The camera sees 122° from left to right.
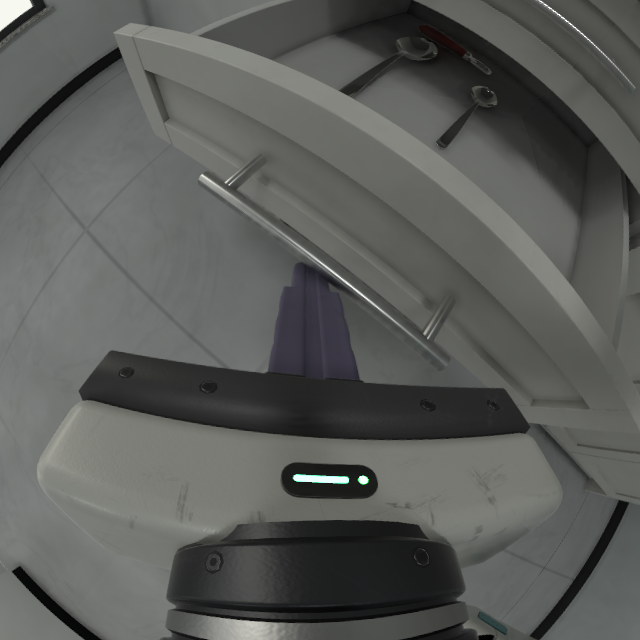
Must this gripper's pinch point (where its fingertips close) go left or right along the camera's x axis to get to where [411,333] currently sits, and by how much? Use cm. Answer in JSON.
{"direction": "right", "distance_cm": 6.2}

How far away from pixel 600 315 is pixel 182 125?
0.420m

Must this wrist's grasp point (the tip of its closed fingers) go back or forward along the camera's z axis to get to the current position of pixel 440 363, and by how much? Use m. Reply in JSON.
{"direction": "back", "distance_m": 0.036}

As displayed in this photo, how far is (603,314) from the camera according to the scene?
0.585ft

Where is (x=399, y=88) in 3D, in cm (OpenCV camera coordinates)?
(9.3, -27.1, 26.9)

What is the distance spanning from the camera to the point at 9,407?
2.100 feet

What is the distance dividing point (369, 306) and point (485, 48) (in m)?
0.565

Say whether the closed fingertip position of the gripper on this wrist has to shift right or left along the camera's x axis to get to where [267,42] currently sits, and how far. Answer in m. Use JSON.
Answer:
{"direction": "left", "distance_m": 0.049}

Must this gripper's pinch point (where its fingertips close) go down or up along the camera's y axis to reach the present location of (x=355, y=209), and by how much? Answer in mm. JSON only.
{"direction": "up", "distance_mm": 45}

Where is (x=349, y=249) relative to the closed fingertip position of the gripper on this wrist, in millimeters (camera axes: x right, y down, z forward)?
(31, -25, 16)

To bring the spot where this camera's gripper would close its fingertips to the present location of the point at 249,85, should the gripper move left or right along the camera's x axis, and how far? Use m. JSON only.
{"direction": "left", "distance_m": 0.031}

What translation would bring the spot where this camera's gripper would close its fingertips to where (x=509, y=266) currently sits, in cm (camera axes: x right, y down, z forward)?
(10.0, 0.2, -8.2)

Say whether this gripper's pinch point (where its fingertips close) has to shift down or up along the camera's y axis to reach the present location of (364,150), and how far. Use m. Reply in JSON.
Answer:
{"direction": "up", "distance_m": 0.053}

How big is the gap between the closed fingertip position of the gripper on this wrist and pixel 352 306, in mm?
667

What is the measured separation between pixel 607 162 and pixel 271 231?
502 mm

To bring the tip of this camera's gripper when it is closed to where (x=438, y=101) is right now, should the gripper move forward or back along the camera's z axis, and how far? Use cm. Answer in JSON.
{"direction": "forward", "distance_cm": 6.8}

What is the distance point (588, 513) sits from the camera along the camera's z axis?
0.845 metres

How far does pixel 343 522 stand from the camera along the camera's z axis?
4.1 cm

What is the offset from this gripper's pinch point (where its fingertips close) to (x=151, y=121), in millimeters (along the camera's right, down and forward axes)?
(-169, -181, 26)

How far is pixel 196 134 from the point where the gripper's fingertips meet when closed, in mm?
177
